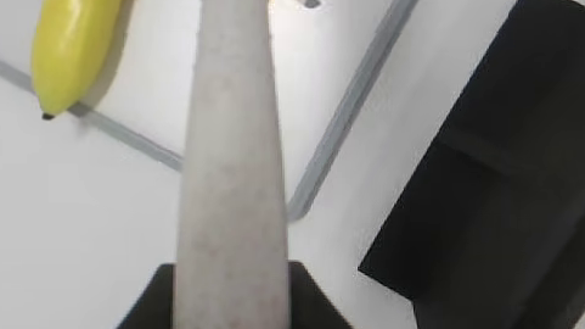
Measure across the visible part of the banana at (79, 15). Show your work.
Actual span ≈ 3.5 cm
Edge pixels: (42, 10), (116, 21)
Span in pixels = √((116 - 42)² + (21 - 10)²) = 75 px
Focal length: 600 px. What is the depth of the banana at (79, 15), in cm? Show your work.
Distance = focal length × actual span / span in pixels = 600 × 3.5 / 75 = 28.0 cm
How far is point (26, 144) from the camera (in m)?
0.338
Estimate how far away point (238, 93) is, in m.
0.100
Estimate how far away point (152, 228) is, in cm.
32.7
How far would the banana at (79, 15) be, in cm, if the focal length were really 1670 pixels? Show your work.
Distance = focal length × actual span / span in pixels = 1670 × 3.5 / 75 = 77.9 cm
